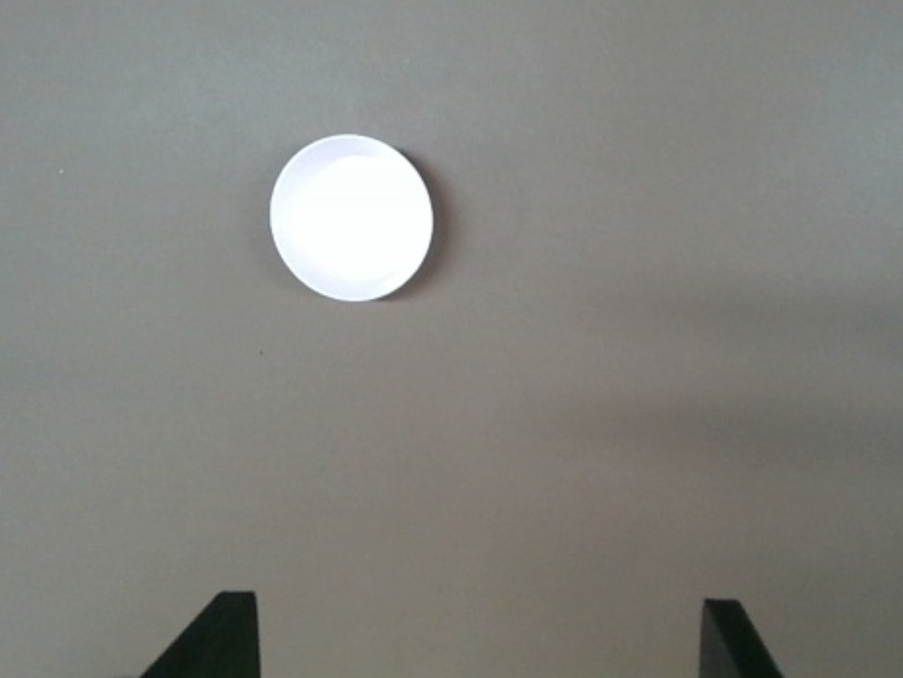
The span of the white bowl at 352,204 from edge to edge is 12.1 centimetres.
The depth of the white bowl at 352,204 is 59.0 centimetres.
